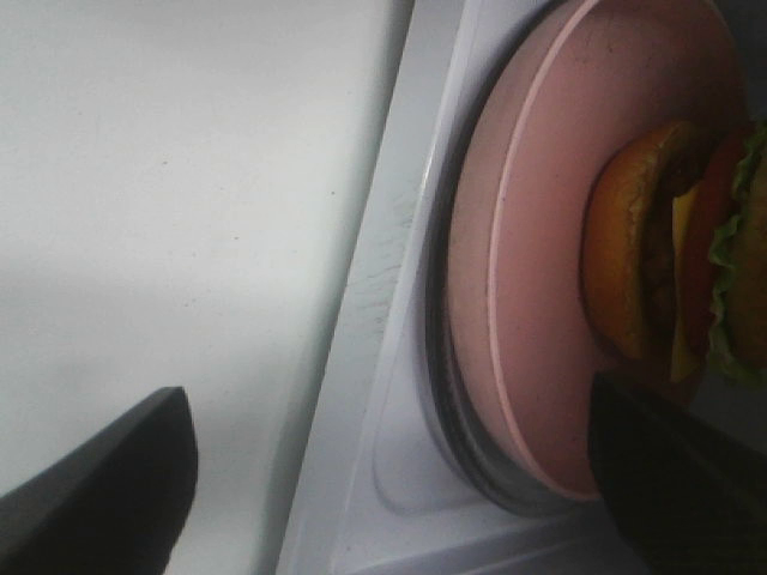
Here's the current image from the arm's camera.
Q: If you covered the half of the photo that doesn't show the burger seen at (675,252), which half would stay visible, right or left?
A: Right
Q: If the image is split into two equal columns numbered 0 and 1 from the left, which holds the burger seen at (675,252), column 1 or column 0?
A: Column 1
